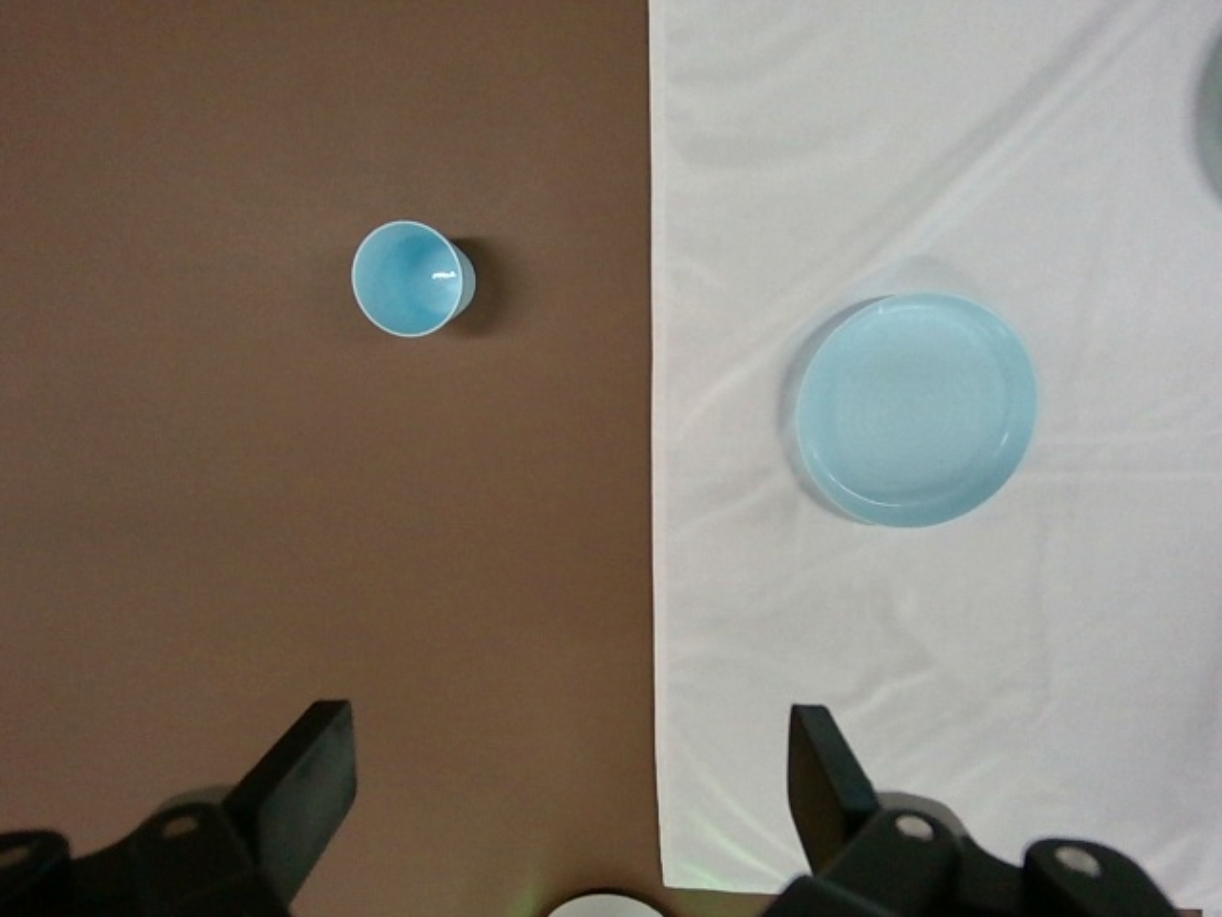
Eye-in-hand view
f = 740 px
Looking at the picture, what's the actual width of the blue plate? Answer: About 0.194 m
Camera distance of the blue plate? Answer: About 0.584 m
